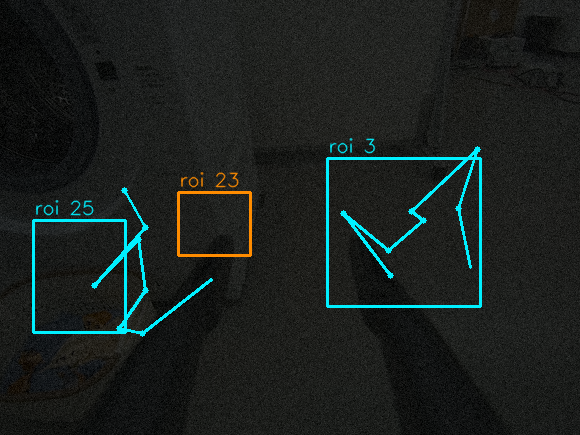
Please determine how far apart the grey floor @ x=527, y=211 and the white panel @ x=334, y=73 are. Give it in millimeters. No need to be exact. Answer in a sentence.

The white panel @ x=334, y=73 lies at a distance from the grey floor @ x=527, y=211 of about 639 millimeters.

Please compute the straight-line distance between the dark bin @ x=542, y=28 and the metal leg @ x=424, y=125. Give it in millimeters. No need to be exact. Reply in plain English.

Straight-line distance, the dark bin @ x=542, y=28 to the metal leg @ x=424, y=125: 2159 millimeters.

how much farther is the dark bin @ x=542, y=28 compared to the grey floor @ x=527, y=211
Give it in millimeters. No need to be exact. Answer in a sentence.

Relative to the camera, the dark bin @ x=542, y=28 is deeper than the grey floor @ x=527, y=211 by 1365 millimeters.

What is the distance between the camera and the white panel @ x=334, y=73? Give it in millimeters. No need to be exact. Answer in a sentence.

The white panel @ x=334, y=73 appears at a camera distance of 860 millimeters.

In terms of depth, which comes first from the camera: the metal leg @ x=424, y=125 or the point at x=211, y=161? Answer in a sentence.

Between the point at x=211, y=161 and the metal leg @ x=424, y=125, the nearer to the camera turns out to be the point at x=211, y=161.

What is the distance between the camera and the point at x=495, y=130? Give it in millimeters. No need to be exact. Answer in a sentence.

The estimated depth of the point at x=495, y=130 from the camera is 1189 millimeters.

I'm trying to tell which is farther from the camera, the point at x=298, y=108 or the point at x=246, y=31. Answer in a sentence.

Ranking the point at x=298, y=108 and the point at x=246, y=31 by depth, the farther comes out as the point at x=298, y=108.

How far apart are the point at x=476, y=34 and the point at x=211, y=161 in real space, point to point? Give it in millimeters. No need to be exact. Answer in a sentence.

A string stretched from the point at x=476, y=34 to the point at x=211, y=161 would measure 2687 millimeters.

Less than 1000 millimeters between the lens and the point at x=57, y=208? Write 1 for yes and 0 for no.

1

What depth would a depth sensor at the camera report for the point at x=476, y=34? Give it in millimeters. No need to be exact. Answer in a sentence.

Seen from the camera, the point at x=476, y=34 lies at a depth of 2211 millimeters.

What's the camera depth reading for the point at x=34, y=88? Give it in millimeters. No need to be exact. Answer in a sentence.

In camera coordinates, the point at x=34, y=88 has a depth of 588 millimeters.

